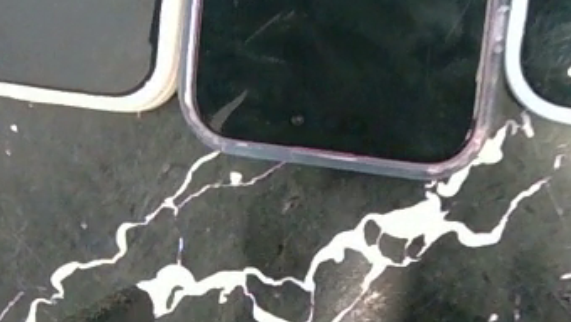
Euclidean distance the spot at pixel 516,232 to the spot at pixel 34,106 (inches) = 5.3
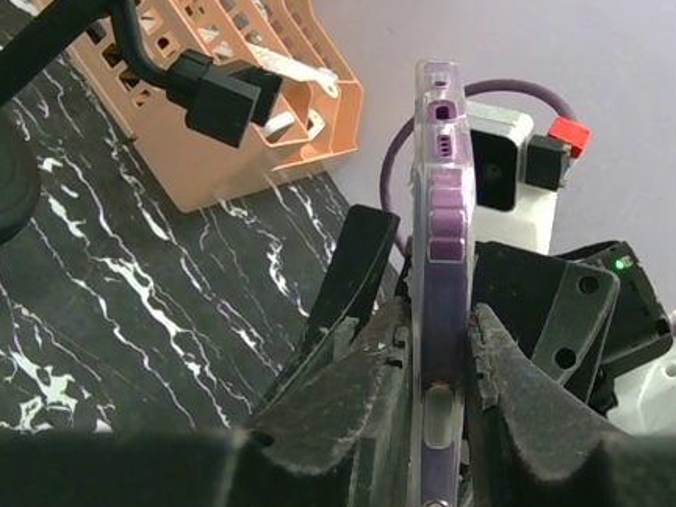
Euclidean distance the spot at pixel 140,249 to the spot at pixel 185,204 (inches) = 2.8
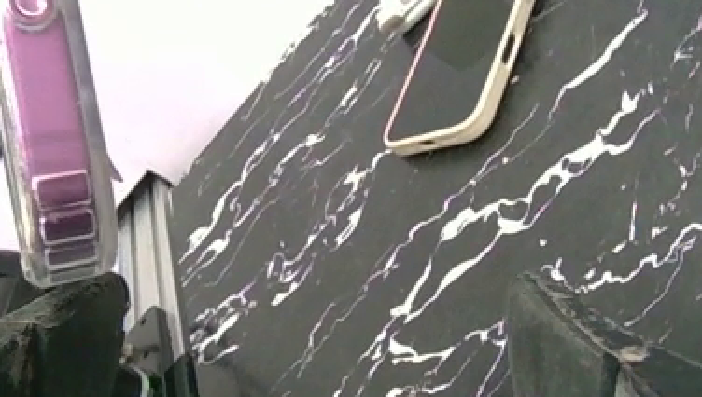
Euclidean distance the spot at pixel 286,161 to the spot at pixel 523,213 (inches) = 9.7
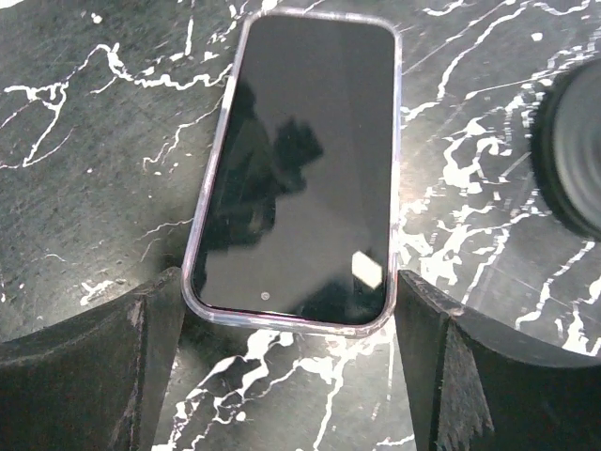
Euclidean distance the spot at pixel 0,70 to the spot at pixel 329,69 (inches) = 5.7
